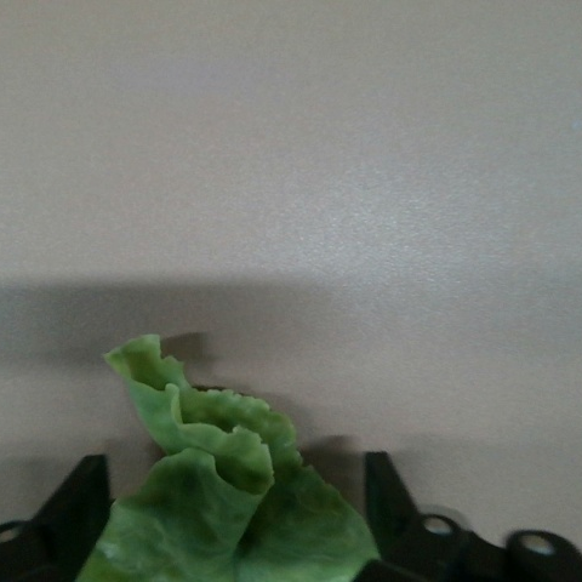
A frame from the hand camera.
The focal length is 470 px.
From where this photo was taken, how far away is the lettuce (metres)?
0.132 m
